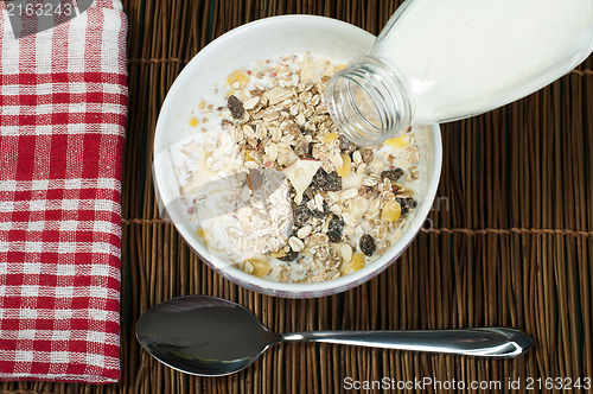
1. Give the depth of the bowl rim relative to the camera. Give it in cm. A rough figure will do. Tell me briefly.
40 centimetres or so.
2. distance from camera to the muesli in cm? A rough figure will do. Tell me briefly.
Its depth is about 42 centimetres.
3. Please report the distance between the lens and the spoon handle. Give it in cm. A rough figure will do. Tell me briefly.
43 centimetres.
4. camera to the bottle neck distance pls
Give it in cm. A rough figure will do. Tell me briefly.
41 centimetres or so.
5. Quick sanity check: the white bowl seen at 236,58 more than 30 centimetres out from the camera? (Y/N)
Y.
6. Checking: how far is the metal spoon from my camera right now in cm? A rough figure will do. Tell me briefly.
The depth is 43 centimetres.
7. How far is the spot at 303,62 from me, looking through this camera in cm? A rough figure will do. Tell me briefly.
Maybe 45 centimetres.
